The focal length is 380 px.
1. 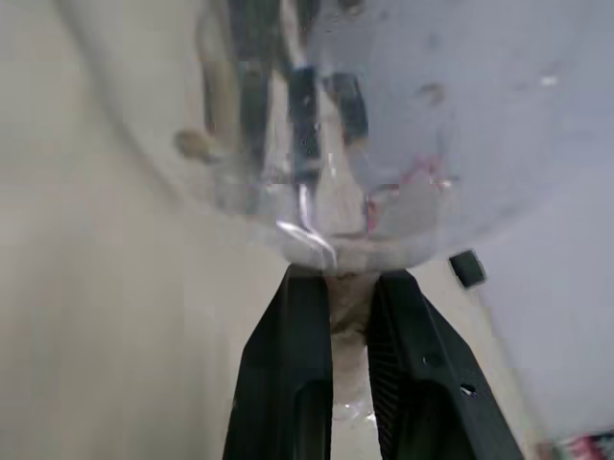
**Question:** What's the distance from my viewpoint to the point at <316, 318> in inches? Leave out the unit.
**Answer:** 2.6

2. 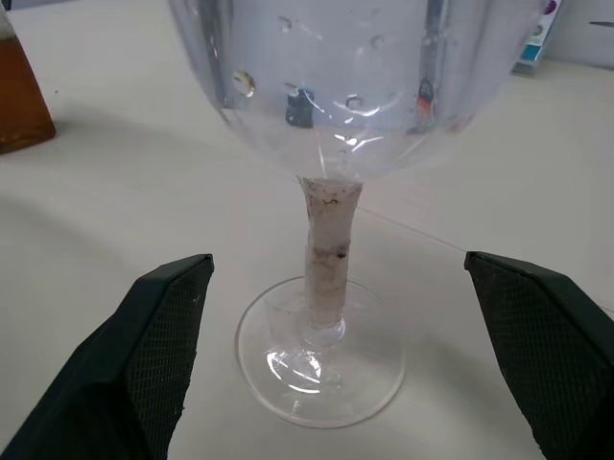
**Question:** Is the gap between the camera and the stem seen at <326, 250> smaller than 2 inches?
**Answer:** no

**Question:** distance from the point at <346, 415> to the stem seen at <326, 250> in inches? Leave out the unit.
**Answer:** 2.6

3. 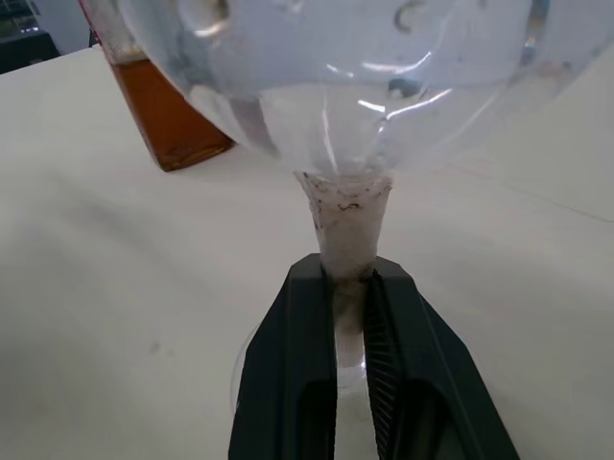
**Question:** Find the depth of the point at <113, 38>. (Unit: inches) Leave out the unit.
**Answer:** 8.0

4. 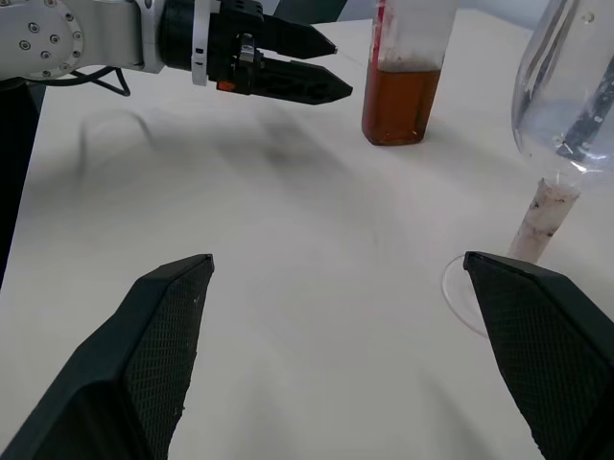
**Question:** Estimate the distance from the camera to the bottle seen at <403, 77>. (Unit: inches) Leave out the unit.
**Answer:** 12.3

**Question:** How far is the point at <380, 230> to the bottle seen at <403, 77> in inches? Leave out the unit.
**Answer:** 5.6

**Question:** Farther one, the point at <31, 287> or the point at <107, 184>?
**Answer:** point at <107, 184>

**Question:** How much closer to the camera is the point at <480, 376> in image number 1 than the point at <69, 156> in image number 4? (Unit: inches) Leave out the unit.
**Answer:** 10.6

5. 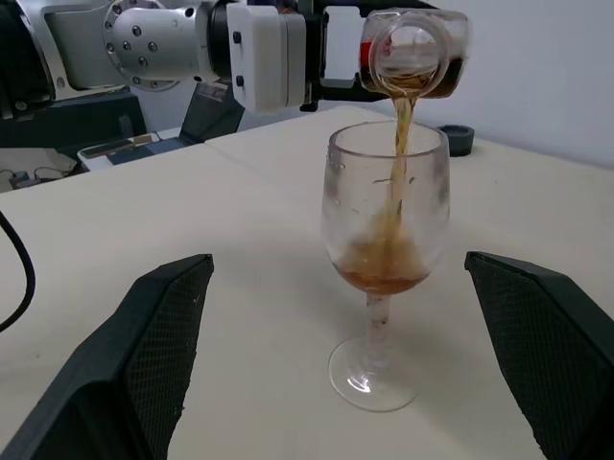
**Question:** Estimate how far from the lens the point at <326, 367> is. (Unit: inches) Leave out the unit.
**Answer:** 11.0

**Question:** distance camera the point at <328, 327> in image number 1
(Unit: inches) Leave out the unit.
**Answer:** 2.6

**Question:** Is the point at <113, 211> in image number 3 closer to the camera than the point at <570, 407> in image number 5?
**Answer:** no

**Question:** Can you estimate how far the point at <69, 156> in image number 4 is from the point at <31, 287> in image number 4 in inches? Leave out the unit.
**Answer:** 6.1

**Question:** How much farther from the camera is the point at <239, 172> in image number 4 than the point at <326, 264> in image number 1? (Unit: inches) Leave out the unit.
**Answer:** 9.3

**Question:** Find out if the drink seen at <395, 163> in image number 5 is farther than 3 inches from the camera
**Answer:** yes

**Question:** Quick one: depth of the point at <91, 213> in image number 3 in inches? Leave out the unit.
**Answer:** 8.9

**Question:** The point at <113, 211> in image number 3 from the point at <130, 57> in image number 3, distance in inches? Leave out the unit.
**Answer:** 3.5

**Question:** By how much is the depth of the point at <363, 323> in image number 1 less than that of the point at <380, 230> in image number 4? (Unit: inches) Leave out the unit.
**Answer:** 7.1

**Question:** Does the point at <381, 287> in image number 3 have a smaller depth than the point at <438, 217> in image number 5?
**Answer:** yes

